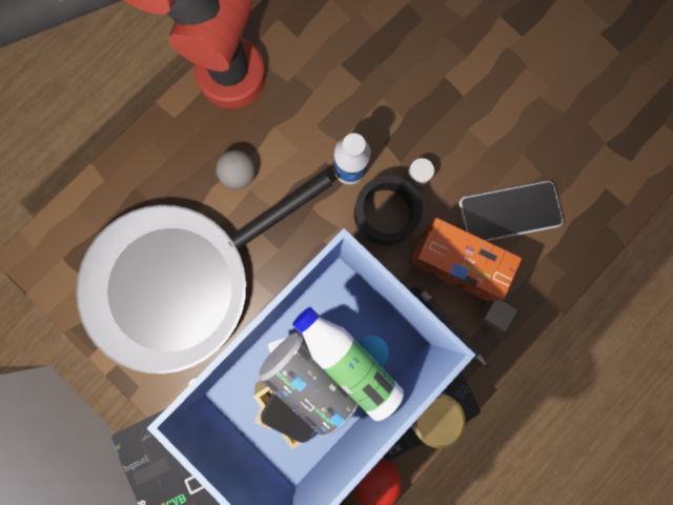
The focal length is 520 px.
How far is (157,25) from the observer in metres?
1.515

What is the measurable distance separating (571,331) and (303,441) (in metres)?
1.031

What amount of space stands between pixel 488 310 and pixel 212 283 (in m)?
0.411

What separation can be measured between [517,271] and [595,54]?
1.254 feet

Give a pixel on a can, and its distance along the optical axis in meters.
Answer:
[306,386], 0.600 meters

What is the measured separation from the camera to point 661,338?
4.735 feet

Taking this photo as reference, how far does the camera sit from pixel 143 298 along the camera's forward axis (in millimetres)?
784

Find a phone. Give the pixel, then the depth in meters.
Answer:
(511, 211), 0.807 meters

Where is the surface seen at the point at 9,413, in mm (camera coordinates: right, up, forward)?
(-685, -339, 1096)

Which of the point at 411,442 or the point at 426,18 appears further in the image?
the point at 426,18

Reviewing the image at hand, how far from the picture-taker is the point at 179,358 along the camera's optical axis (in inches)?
29.81

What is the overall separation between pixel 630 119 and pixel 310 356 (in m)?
0.644

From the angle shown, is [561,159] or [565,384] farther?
[565,384]

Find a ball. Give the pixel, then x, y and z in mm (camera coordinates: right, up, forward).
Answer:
[236,169], at (-145, 119, 756)

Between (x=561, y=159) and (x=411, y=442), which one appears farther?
(x=561, y=159)

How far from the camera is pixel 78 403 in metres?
1.352

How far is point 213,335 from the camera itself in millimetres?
771

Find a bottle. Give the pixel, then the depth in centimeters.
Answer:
(351,159), 71.6 centimeters

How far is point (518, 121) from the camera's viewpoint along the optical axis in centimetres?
83.3

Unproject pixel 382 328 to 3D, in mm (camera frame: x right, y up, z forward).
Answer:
(69, -115, 787)

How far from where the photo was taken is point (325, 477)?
65.6 centimetres
